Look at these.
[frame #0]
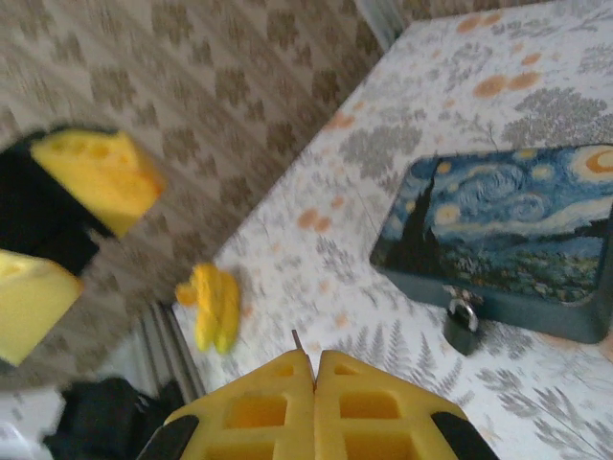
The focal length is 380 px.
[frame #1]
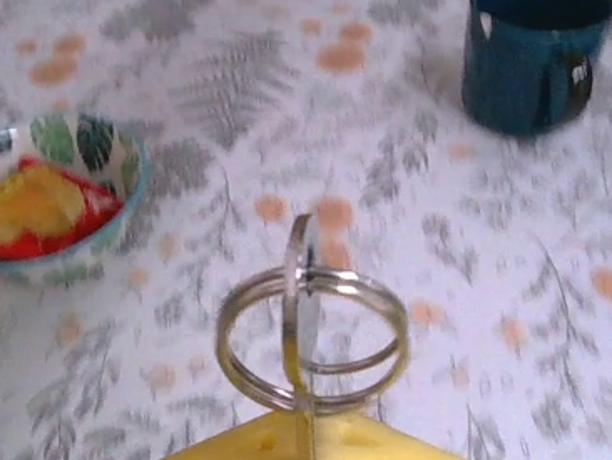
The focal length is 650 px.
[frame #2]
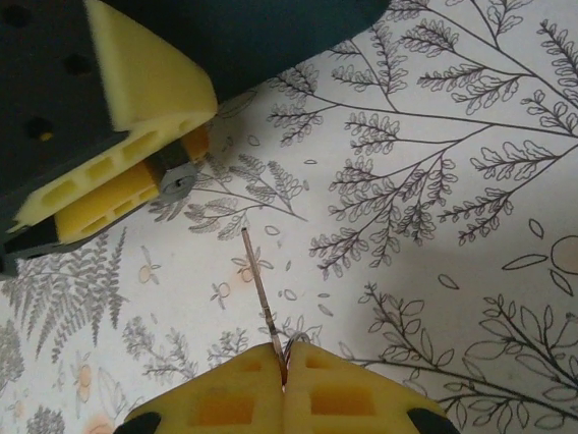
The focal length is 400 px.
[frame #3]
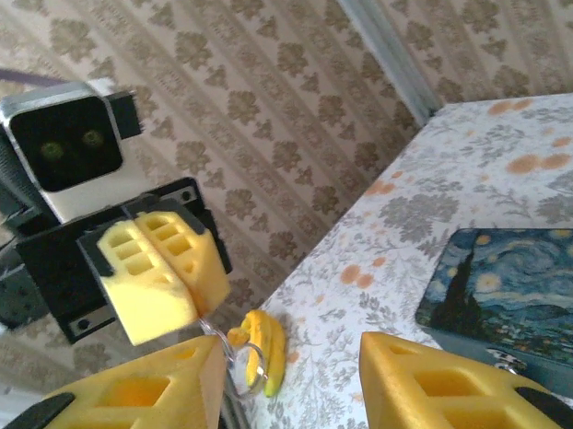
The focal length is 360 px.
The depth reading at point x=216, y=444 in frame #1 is 79 mm.
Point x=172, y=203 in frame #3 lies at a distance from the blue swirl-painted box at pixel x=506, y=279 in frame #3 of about 308 mm.
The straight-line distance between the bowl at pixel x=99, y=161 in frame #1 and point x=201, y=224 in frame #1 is 75 mm.
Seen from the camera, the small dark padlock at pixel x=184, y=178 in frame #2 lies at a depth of 124 mm.
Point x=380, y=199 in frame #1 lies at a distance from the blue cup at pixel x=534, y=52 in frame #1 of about 128 mm.
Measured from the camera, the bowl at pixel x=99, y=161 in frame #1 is 403 mm away.
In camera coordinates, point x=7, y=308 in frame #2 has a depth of 270 mm.
